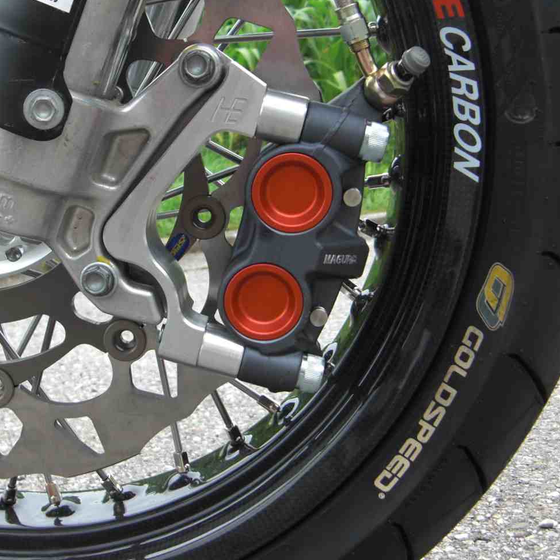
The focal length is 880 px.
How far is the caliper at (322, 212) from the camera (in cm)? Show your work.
Edge pixels: (406, 51), (308, 354)
Actual size ~ 14.0 cm
Apparent size = sqrt((406 - 308)**2 + (354 - 51)**2) = 318 px
Distance from the camera = focal length * actual size / apparent size = 880 * 14.0 / 318 = 38.7 cm
